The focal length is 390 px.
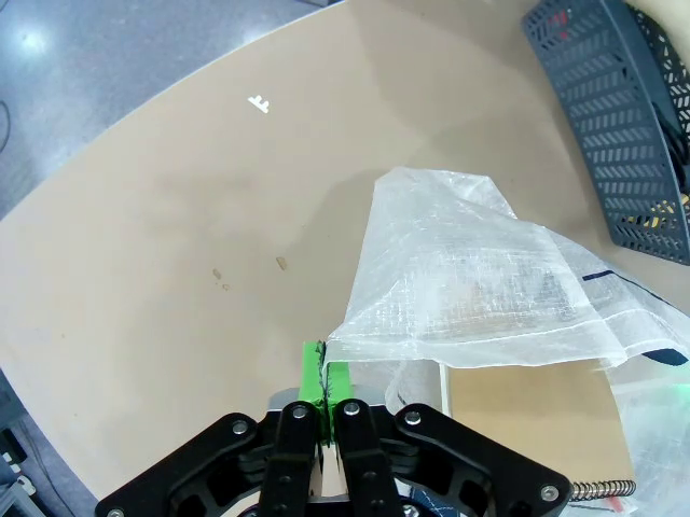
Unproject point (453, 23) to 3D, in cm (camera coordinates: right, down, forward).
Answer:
(10.3, -22.8, 31.1)

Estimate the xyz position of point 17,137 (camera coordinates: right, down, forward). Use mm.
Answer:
(-1239, -479, 1046)

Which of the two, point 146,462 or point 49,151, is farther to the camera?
point 49,151

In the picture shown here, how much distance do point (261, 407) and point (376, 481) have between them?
307 millimetres

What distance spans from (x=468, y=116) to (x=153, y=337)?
358 mm

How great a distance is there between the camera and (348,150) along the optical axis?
12.79 inches

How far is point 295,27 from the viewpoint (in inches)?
11.93

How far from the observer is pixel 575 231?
1.153 ft

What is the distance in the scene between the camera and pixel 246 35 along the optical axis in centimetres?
106.2

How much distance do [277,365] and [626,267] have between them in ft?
1.302

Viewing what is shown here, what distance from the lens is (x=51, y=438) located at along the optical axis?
1.123ft

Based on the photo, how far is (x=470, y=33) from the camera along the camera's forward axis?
1.030 ft

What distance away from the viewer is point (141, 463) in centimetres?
35.5

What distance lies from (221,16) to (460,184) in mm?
1155

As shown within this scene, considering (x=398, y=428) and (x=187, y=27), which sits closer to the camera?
(x=398, y=428)

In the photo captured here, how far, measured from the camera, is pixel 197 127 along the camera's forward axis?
311 millimetres
